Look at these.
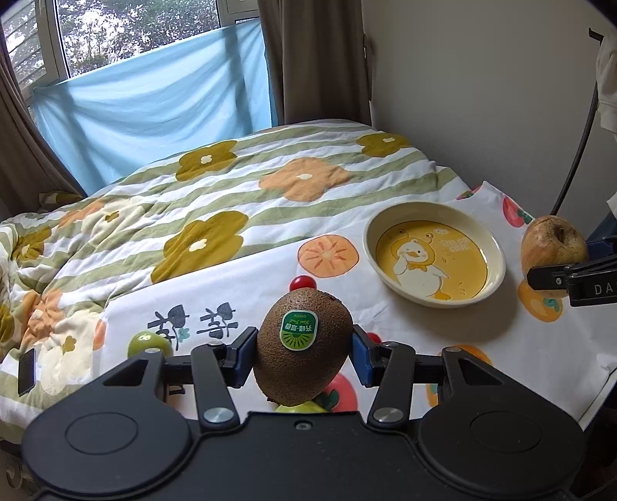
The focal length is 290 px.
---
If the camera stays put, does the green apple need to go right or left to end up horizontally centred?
right
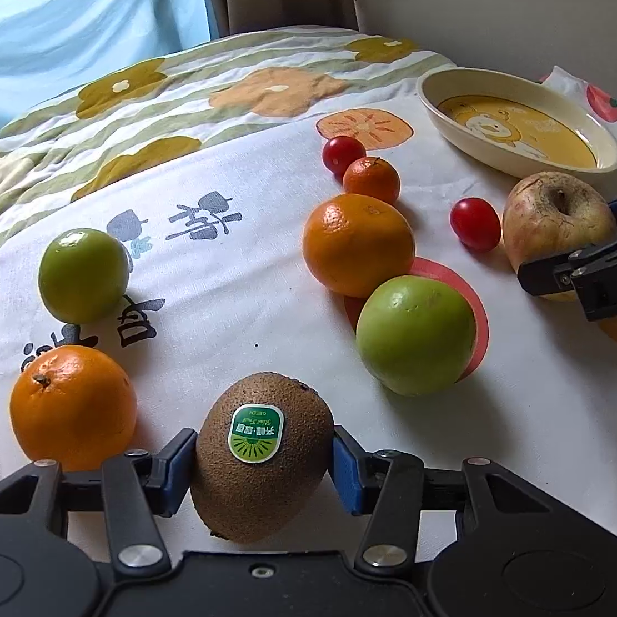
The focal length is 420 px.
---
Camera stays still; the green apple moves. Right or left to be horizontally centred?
left
